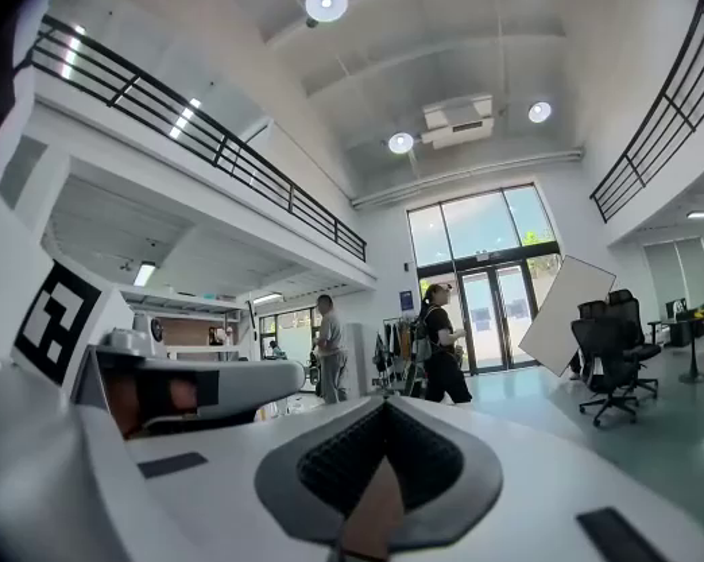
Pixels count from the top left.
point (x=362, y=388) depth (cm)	424
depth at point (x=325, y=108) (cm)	374
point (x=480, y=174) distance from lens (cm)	432
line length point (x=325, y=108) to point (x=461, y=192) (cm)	382
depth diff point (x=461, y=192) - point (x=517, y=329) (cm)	112
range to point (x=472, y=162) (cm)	426
